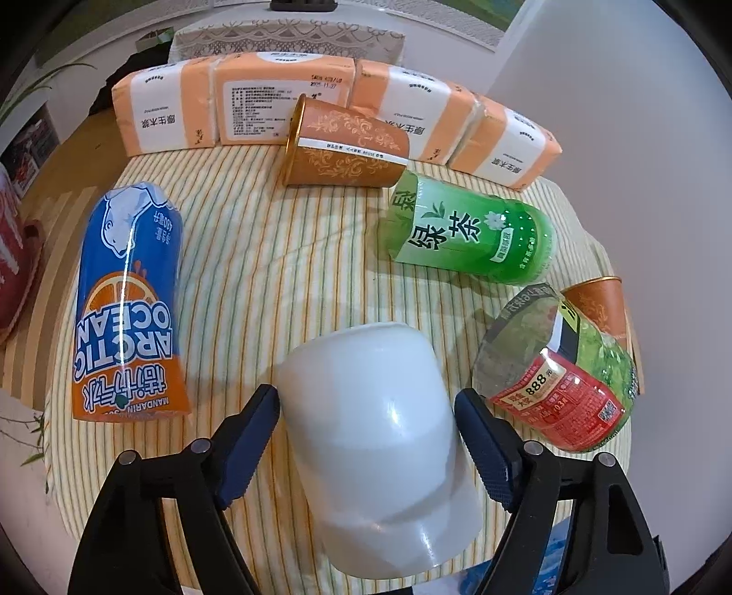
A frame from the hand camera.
[INFO] pixel (x=438, y=516) vs pixel (x=235, y=145) nearer: pixel (x=438, y=516)
[INFO] point-to-point distance pixel (x=438, y=516)–pixel (x=234, y=96) (mm): 291
[INFO] camera range to pixel (x=262, y=435) (mm): 89
[INFO] range pixel (x=235, y=145) to pixel (x=262, y=435) (mm): 247
[INFO] pixel (x=483, y=214) camera depth (mm): 160
[INFO] Distance (pixel (x=255, y=200), pixel (x=483, y=214)) (mm): 163
